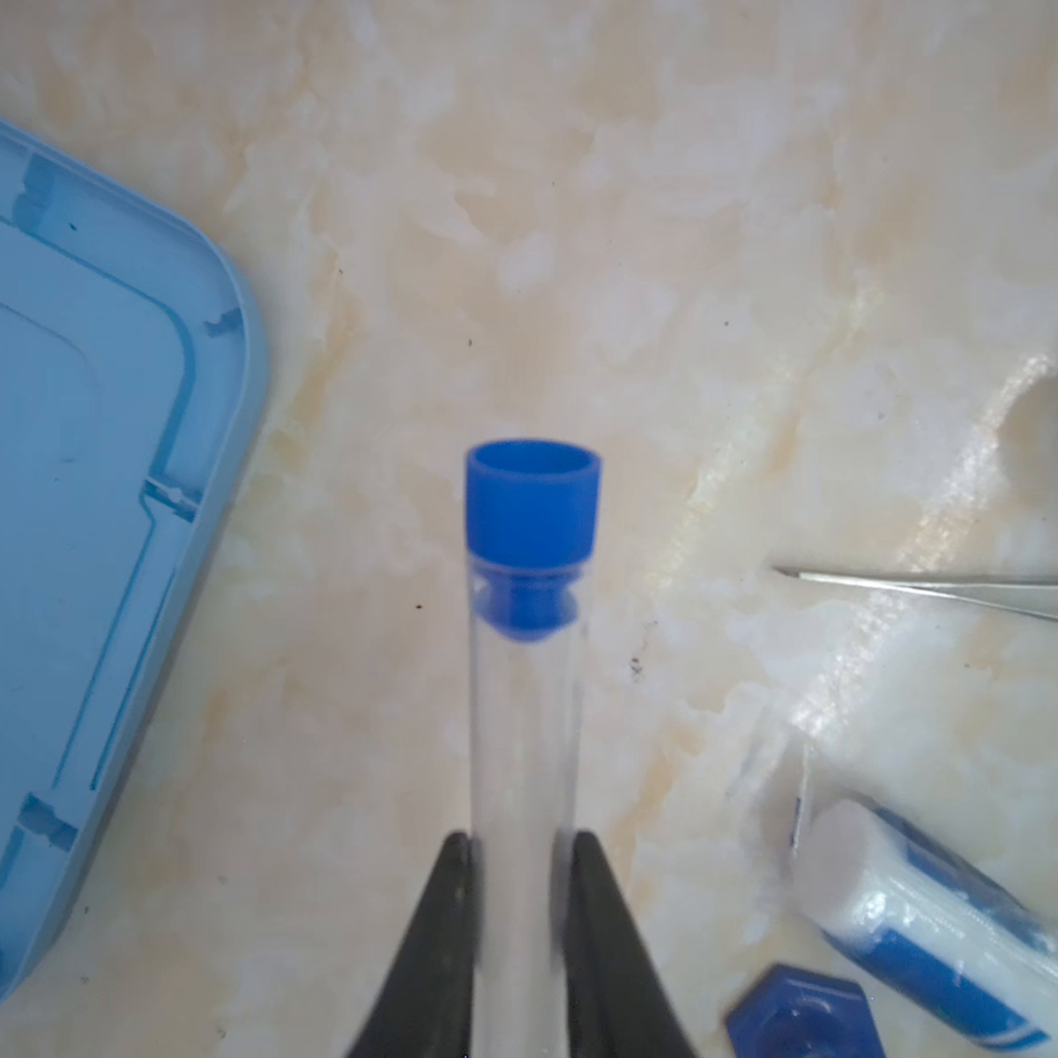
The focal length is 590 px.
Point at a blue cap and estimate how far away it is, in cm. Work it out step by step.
Position in the image: (800, 1016)
Edge pixels: (731, 1010), (869, 1010)
Apparent span = 869 - 731 = 138 px
True span: about 3.7 cm
Depth = focal length * true span / apparent span = 590 * 3.7 / 138 = 15.8 cm
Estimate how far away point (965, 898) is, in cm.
14.0
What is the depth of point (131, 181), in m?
0.177
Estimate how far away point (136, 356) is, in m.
0.174
